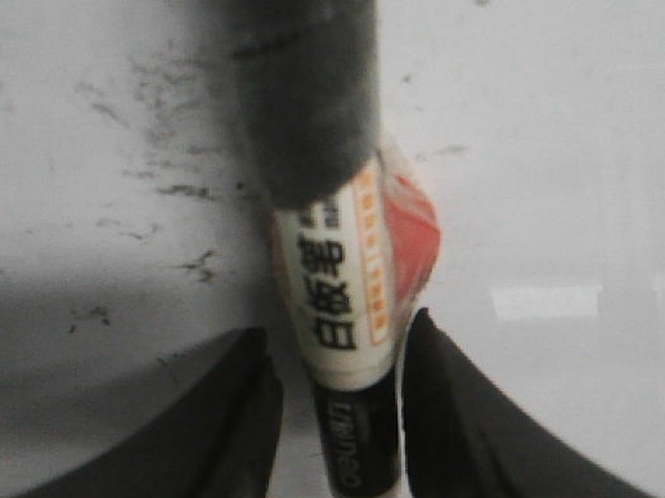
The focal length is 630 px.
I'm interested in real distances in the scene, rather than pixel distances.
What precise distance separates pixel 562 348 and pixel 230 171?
0.081 meters

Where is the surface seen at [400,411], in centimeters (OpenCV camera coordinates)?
(1.4, 3.2, 12.7)

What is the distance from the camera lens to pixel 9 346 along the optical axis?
0.428ft

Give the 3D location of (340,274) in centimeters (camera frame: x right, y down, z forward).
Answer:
(0.1, 0.4, 9.5)

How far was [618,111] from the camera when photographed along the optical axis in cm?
11.1

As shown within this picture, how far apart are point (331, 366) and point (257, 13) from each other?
0.179 ft

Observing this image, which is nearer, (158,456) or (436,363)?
(158,456)

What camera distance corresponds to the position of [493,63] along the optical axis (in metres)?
0.106

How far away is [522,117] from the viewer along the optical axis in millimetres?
111

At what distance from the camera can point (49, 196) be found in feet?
0.373

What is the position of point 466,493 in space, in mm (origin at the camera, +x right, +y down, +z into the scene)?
(17, 31, 81)

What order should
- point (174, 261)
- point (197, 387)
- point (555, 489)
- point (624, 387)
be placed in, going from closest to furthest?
point (555, 489) → point (197, 387) → point (174, 261) → point (624, 387)

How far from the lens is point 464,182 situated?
0.117 meters

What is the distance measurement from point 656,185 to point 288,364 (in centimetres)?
8.2

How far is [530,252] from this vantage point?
12.5 cm

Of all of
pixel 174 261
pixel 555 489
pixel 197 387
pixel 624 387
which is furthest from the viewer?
pixel 624 387

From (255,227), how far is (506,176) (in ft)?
0.157

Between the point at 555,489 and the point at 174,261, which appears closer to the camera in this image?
the point at 555,489

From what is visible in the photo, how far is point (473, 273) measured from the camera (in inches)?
5.00

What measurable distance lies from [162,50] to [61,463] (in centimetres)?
9.9

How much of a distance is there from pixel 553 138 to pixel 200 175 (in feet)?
0.210

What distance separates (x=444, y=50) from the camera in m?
0.104

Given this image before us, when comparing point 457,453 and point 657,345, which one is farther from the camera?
point 657,345
